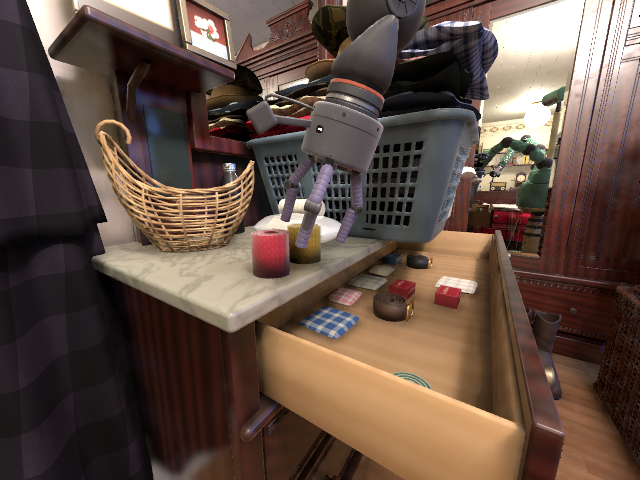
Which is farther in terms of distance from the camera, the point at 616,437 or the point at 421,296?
the point at 616,437

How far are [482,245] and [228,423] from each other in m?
1.06

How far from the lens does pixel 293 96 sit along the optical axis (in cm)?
67.5

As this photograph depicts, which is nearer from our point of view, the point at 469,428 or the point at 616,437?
the point at 469,428

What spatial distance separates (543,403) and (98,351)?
609mm

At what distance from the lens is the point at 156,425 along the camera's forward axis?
49.6cm

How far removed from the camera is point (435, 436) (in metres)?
0.23

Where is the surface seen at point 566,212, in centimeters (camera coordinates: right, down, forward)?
(124.0, -13.8, 125.5)

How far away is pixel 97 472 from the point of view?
44.8cm

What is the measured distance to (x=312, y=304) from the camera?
62.8 centimetres

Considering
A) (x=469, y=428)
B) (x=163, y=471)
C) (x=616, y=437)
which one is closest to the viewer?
(x=469, y=428)

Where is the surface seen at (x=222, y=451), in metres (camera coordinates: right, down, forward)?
(-0.140, 0.304, 0.359)

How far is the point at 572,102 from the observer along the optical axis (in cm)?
117.9

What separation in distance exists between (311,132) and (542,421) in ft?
1.02

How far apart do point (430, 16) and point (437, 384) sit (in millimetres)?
1873

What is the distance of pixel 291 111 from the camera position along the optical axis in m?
0.66

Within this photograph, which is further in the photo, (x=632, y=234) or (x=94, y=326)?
(x=632, y=234)

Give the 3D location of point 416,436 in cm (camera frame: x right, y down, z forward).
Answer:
(9.3, 18.9, 24.0)

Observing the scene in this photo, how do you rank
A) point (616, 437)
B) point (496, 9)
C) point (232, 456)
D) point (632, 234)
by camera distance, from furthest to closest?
1. point (496, 9)
2. point (632, 234)
3. point (616, 437)
4. point (232, 456)

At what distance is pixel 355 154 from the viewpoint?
260 millimetres

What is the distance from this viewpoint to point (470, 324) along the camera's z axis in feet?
1.74

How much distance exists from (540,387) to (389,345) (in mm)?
268

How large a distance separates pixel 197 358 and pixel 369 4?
17.88 inches
